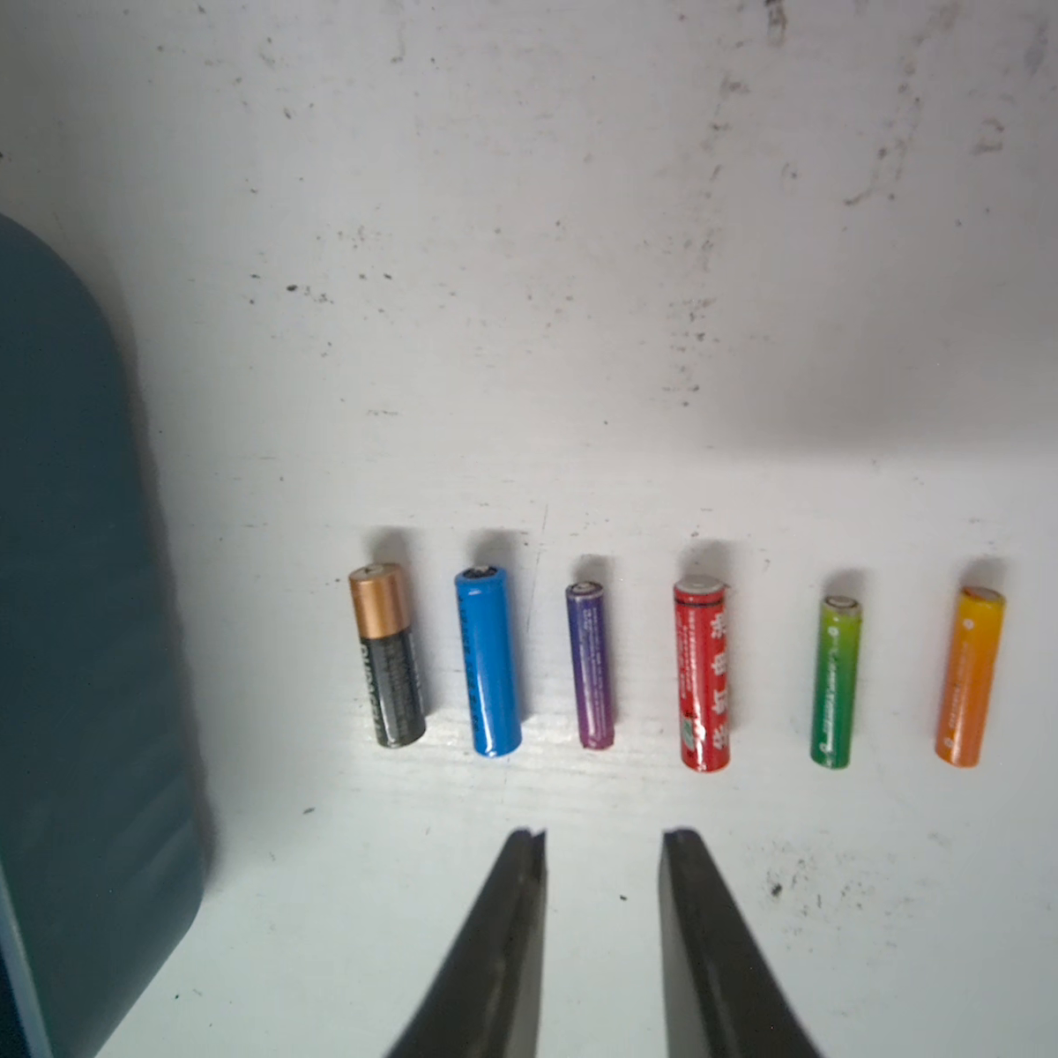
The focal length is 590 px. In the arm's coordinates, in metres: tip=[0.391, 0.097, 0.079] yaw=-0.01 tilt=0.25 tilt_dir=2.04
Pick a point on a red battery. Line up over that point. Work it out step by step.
Red battery: at (702, 619)
Where the gripper would land: (621, 655)
Error right in the picture ≈ 0.021 m
Error up in the picture ≈ 0.016 m
Picture right, in the arm's axes = (cos(yaw), sin(yaw)) = (cos(-0.01), sin(-0.01)) = (1.000, -0.010)
Picture up, in the arm's axes = (-sin(yaw), cos(yaw)) = (0.010, 1.000)
Move = error right × picture right + error up × picture up = 0.021 × (1.000, -0.010) + 0.016 × (0.010, 1.000) = (0.021, 0.016) m
New position = tip + move = (0.391, 0.097) + (0.021, 0.016) = (0.412, 0.113) m
Distance to move = √(0.021² + 0.016²) = 0.026 m
Lined up already (within 0.02 m)? 0.026 ≥ 0.02, so no
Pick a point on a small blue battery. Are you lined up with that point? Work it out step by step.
Small blue battery: at (484, 611)
Where the gripper would land: (621, 655)
Error right in the picture ≈ -0.035 m
Error up in the picture ≈ 0.016 m
Picture right, in the arm's axes = (cos(yaw), sin(yaw)) = (cos(-0.01), sin(-0.01)) = (1.000, -0.010)
Picture up, in the arm's axes = (-sin(yaw), cos(yaw)) = (0.010, 1.000)
Move = error right × picture right + error up × picture up = -0.035 × (1.000, -0.010) + 0.016 × (0.010, 1.000) = (-0.035, 0.016) m
New position = tip + move = (0.391, 0.097) + (-0.035, 0.016) = (0.356, 0.113) m
Distance to move = √((-0.035)² + 0.016²) = 0.038 m
Lined up (within 0.02 m)? 0.038 ≥ 0.02, so no
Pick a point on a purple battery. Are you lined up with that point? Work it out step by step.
Purple battery: at (584, 597)
Where the gripper would land: (621, 655)
Error right in the picture ≈ -0.009 m
Error up in the picture ≈ 0.019 m
Picture right, in the arm's axes = (cos(yaw), sin(yaw)) = (cos(-0.01), sin(-0.01)) = (1.000, -0.010)
Picture up, in the arm's axes = (-sin(yaw), cos(yaw)) = (0.010, 1.000)
Move = error right × picture right + error up × picture up = -0.009 × (1.000, -0.010) + 0.019 × (0.010, 1.000) = (-0.009, 0.019) m
New position = tip + move = (0.391, 0.097) + (-0.009, 0.019) = (0.382, 0.116) m
Distance to move = √((-0.009)² + 0.019²) = 0.021 m
Lined up (within 0.02 m)? 0.021 ≥ 0.02, so no
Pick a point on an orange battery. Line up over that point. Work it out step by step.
Orange battery: at (978, 622)
Where the gripper would land: (621, 655)
Error right in the picture ≈ 0.088 m
Error up in the picture ≈ 0.018 m
Picture right, in the arm's axes = (cos(yaw), sin(yaw)) = (cos(-0.01), sin(-0.01)) = (1.000, -0.010)
Picture up, in the arm's axes = (-sin(yaw), cos(yaw)) = (0.010, 1.000)
Move = error right × picture right + error up × picture up = 0.088 × (1.000, -0.010) + 0.018 × (0.010, 1.000) = (0.088, 0.017) m
New position = tip + move = (0.391, 0.097) + (0.088, 0.017) = (0.479, 0.114) m
Distance to move = √(0.088² + 0.017²) = 0.090 m
Lined up already (within 0.02 m)? 0.090 ≥ 0.02, so no
